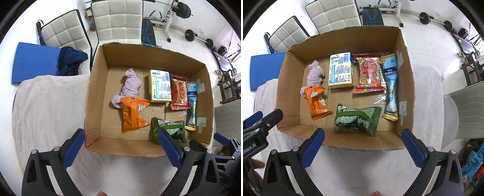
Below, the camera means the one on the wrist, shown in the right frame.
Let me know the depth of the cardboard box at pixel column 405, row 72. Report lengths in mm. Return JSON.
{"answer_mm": 160}
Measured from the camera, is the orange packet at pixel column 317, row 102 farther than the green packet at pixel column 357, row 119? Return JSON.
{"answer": true}
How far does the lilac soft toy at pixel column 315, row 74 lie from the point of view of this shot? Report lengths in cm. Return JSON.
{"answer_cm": 22.5}
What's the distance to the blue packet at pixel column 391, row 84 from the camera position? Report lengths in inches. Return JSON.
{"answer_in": 8.0}
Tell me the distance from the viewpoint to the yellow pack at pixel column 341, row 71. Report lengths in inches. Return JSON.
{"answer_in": 8.3}
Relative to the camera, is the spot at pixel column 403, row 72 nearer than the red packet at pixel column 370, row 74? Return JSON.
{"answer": true}
